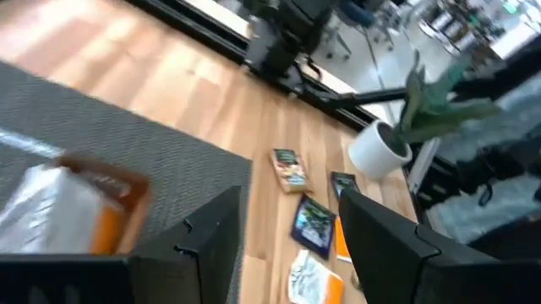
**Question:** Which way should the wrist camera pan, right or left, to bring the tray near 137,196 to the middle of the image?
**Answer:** left

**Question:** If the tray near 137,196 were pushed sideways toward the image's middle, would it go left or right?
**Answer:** right

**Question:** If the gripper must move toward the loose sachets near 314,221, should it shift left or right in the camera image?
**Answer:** right

